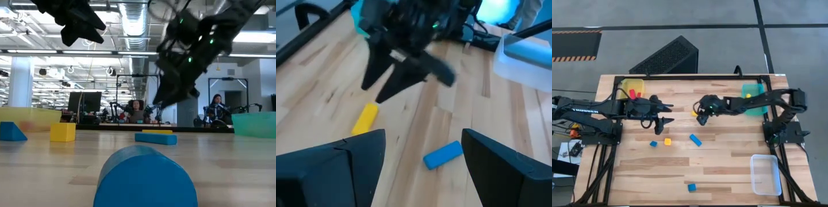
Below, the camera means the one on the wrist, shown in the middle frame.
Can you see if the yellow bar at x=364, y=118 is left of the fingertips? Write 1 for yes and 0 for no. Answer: 1
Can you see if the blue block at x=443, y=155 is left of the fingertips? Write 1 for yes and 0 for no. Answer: 0
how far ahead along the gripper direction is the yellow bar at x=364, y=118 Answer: 225 mm.
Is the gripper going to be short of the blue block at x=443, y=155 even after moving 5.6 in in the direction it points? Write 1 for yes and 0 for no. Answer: 1
